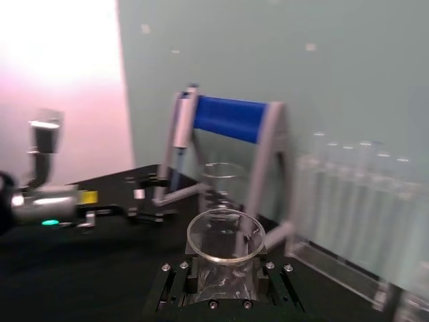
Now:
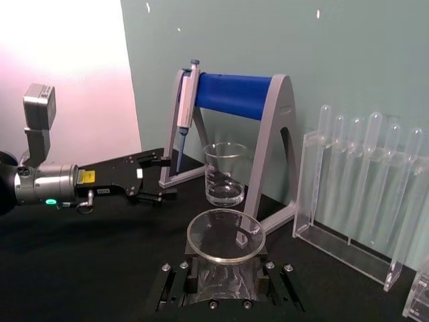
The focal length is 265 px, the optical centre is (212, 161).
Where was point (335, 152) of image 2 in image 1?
[328, 175]
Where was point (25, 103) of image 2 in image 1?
[33, 128]
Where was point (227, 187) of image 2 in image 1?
[223, 206]
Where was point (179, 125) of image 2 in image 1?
[175, 145]
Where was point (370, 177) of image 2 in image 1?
[360, 199]
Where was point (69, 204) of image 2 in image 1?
[68, 224]
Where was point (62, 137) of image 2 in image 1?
hidden
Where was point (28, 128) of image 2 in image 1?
[37, 151]
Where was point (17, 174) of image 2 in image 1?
[17, 195]
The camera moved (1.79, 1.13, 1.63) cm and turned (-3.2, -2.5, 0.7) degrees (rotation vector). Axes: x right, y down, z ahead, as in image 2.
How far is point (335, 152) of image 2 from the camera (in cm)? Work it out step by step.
Match in image 1: (328, 175)
Lens distortion: small
With the camera's turn undone = (328, 175) rotated by (3.2, 2.5, -0.7) degrees = (342, 159)
Parallax in x = 342 - 335 = 7 px, too small to triangulate
Estimated depth ≈ 40.1 cm
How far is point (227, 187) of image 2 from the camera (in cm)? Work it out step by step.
Match in image 1: (223, 206)
Lens distortion: small
With the camera's turn undone = (223, 206) rotated by (3.2, 2.5, -0.7) degrees = (235, 191)
Parallax in x = 235 - 227 = 8 px, too small to triangulate
Estimated depth ≈ 55.2 cm
